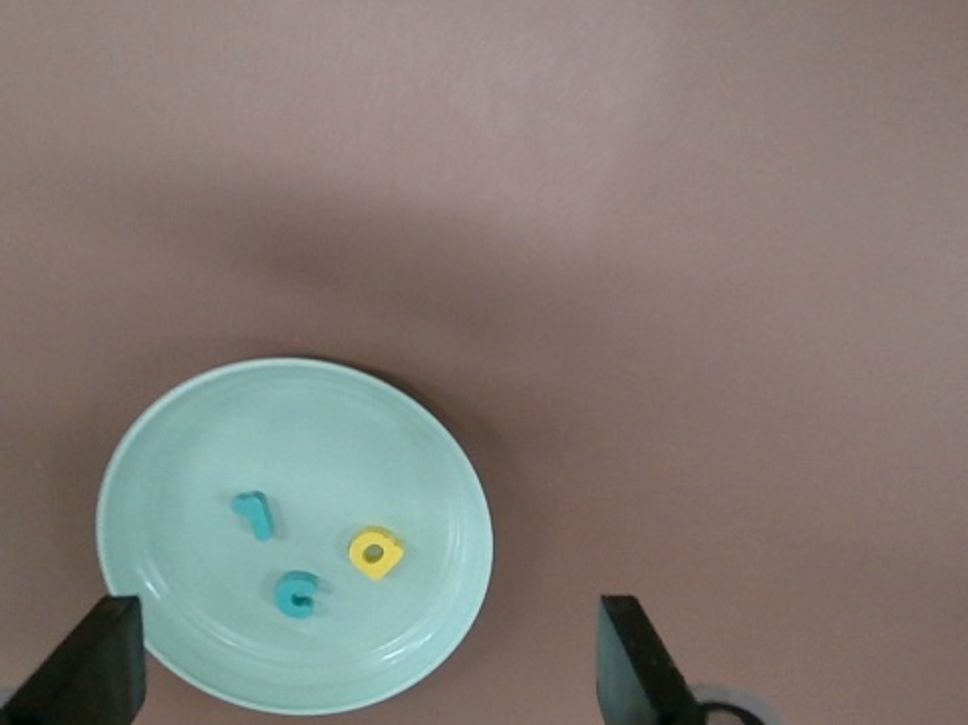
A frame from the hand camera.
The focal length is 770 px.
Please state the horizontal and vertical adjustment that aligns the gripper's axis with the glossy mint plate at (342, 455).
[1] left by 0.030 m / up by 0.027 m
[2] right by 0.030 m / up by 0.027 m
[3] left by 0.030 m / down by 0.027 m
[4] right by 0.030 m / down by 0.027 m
3

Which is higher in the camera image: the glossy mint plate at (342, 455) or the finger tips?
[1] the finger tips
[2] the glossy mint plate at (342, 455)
2

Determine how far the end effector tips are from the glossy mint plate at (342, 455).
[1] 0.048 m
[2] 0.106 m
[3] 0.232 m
3

